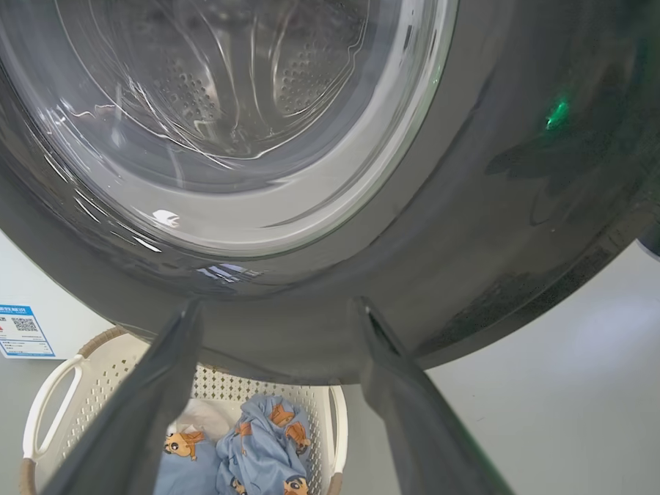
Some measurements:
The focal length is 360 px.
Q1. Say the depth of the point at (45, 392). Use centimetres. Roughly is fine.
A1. about 30 cm

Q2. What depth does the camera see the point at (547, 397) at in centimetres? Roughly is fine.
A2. about 62 cm

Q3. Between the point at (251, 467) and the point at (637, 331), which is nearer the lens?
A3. the point at (251, 467)

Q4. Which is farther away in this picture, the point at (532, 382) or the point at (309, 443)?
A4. the point at (532, 382)

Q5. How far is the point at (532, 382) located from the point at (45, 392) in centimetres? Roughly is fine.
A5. about 70 cm

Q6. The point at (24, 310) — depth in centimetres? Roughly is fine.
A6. about 39 cm

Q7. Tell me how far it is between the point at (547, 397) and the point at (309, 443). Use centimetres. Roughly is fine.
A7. about 44 cm

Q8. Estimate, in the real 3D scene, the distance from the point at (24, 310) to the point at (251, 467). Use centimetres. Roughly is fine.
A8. about 32 cm

